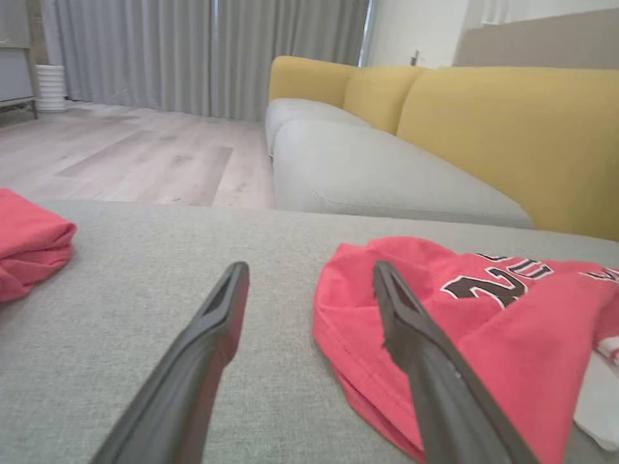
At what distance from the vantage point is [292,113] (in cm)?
172.0

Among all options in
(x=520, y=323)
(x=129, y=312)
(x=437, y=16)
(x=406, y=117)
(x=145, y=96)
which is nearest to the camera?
(x=520, y=323)

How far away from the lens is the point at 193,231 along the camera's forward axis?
0.347 m

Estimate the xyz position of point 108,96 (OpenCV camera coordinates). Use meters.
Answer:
(-2.052, -1.391, 3.233)

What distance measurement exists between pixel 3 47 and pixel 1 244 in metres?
2.632

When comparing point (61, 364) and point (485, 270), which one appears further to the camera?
point (485, 270)

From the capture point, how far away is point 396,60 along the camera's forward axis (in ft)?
8.180

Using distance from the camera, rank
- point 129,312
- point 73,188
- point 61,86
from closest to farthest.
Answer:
point 129,312
point 73,188
point 61,86

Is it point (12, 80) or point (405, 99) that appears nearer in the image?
point (405, 99)

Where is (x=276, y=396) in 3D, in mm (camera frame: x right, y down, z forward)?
(-19, 97, 180)

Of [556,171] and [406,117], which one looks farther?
[406,117]

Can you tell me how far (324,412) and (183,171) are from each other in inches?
67.34

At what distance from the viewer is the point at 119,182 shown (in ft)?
4.690

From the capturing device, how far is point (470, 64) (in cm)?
158.6

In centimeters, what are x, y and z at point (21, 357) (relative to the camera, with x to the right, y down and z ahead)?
(-17.3, 7.6, 18.0)

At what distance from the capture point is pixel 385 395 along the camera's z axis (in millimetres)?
178

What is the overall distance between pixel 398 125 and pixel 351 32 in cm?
217.5

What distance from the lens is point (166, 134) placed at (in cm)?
239.2

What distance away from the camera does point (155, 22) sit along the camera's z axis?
302.5 centimetres

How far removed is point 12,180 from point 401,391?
5.693ft

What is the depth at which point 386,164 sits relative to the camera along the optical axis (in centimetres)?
85.1

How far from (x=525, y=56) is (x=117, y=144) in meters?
2.183

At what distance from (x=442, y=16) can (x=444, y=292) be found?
7.227ft
